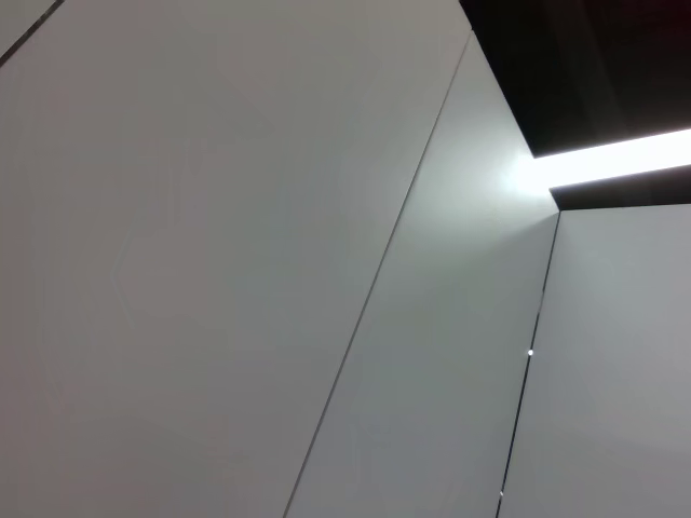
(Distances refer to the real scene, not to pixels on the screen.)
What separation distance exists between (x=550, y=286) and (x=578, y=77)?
1.868 meters

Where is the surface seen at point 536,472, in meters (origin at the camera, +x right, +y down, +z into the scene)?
(0.299, 0.319, 1.004)

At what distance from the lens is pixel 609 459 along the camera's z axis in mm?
952

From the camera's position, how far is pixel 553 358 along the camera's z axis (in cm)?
111.0

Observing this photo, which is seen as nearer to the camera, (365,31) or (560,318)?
(365,31)

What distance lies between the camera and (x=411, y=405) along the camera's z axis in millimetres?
793

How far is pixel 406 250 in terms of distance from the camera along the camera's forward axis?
0.801m

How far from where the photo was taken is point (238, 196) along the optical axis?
574 mm

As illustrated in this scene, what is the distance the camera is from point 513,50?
2.826 m

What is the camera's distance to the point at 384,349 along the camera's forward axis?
75.2 centimetres

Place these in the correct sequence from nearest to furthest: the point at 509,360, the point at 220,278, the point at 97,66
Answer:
the point at 97,66 → the point at 220,278 → the point at 509,360

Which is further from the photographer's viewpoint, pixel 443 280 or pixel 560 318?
pixel 560 318

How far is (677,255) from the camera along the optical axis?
1.091 metres

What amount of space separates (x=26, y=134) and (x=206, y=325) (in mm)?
198

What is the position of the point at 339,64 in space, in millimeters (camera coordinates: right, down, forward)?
(1, -211, 705)

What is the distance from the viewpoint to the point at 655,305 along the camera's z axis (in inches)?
41.61

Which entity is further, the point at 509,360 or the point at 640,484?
the point at 509,360

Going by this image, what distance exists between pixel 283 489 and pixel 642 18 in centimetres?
243.1

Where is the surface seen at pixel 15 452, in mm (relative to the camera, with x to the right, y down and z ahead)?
(-200, 118, 411)

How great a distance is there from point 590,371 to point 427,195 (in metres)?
0.437

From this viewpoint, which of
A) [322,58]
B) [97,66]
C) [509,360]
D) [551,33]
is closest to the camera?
[97,66]

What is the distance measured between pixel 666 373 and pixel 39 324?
0.882 metres

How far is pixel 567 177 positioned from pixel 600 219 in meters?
1.740
